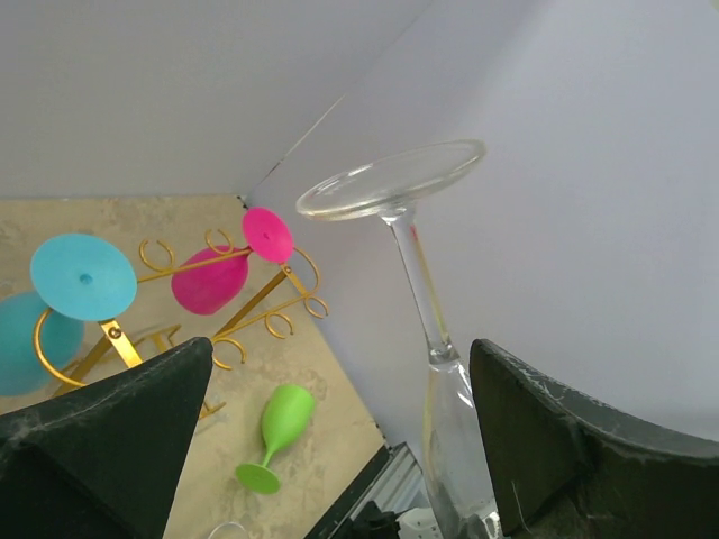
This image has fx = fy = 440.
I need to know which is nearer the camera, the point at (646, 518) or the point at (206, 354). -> The point at (646, 518).
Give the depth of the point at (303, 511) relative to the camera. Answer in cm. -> Approximately 75.9 cm.
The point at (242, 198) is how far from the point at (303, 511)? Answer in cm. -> Approximately 74.9 cm.
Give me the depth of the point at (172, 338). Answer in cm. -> Approximately 75.1 cm.
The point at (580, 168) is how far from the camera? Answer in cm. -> Approximately 76.0 cm.
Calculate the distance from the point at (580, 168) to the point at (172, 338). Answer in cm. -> Approximately 76.9 cm.
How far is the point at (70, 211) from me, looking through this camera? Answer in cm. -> Approximately 73.4 cm.
